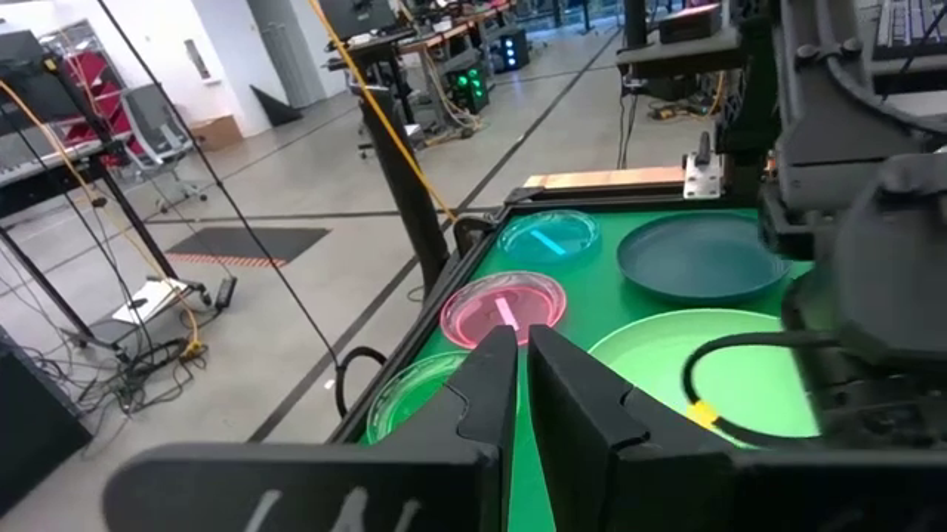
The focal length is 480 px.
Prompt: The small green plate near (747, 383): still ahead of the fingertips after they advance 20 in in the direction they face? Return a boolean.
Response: false

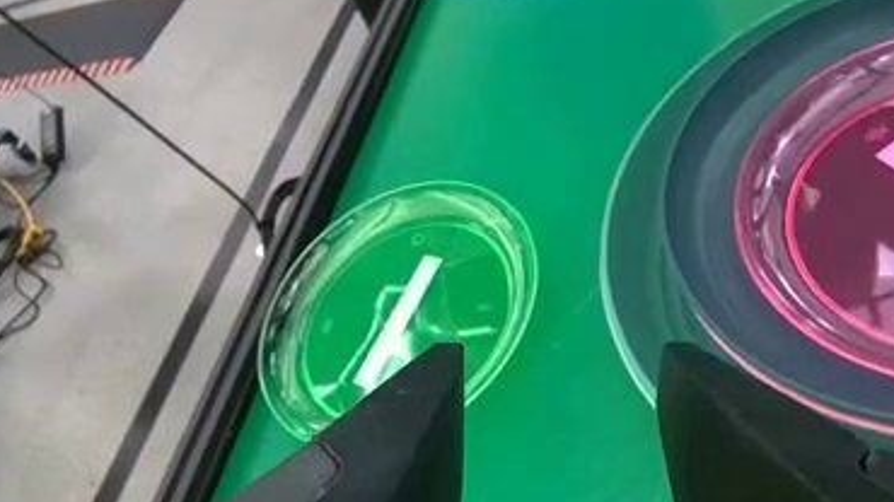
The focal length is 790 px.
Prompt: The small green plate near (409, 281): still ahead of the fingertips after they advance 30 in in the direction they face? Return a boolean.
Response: false

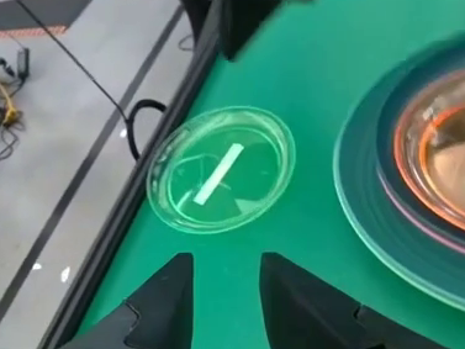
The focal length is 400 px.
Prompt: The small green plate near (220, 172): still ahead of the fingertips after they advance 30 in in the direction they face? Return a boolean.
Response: false

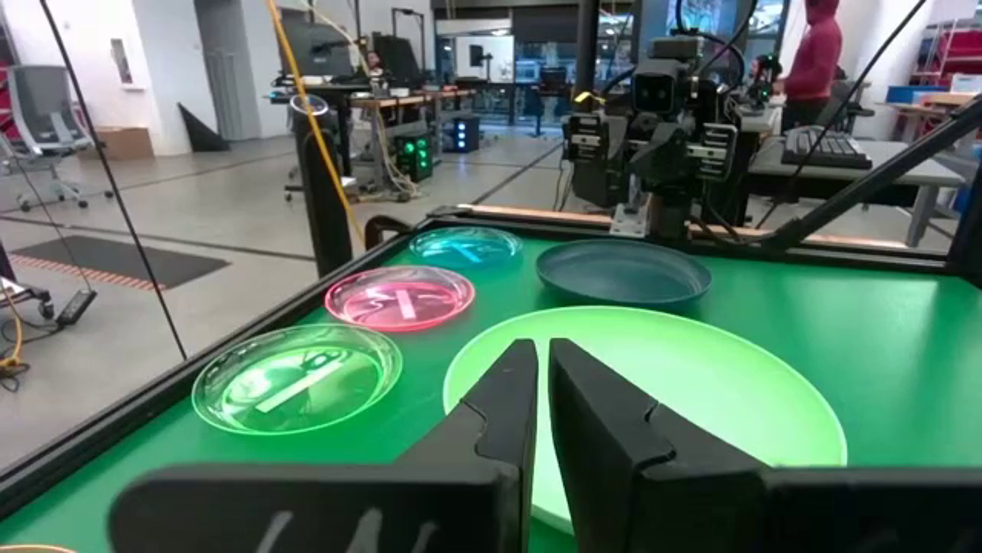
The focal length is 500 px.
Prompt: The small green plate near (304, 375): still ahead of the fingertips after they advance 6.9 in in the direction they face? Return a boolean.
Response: true

